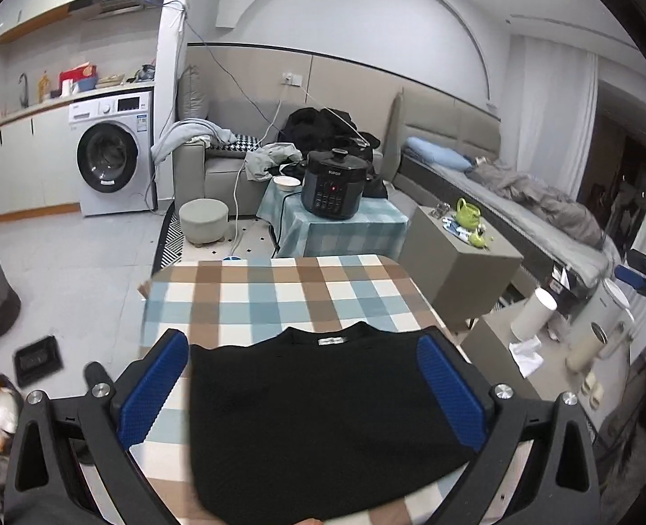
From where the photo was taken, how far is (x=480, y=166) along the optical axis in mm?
2320

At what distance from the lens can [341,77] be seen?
228.5 centimetres

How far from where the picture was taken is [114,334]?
971 mm

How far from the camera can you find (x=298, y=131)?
198.7cm

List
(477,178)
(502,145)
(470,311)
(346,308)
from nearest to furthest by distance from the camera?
1. (346,308)
2. (470,311)
3. (477,178)
4. (502,145)

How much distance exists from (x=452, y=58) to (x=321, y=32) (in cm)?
179.8

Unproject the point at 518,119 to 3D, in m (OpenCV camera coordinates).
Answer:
(2.971, -2.064, 2.899)

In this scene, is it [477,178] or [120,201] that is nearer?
[120,201]

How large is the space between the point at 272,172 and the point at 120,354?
1.339 m

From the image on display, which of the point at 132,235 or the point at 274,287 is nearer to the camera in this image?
the point at 274,287

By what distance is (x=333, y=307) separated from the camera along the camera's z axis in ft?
2.230

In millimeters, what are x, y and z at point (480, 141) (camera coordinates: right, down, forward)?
(2252, -1656, 3133)

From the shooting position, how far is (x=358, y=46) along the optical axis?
215.5cm

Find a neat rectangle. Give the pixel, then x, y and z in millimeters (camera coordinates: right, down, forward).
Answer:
[323,418], at (5, 265, 414)

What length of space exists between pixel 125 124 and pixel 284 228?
55.81 inches

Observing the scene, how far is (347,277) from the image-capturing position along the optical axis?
785 millimetres

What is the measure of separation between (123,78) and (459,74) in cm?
375.1

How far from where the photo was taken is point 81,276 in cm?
115.3
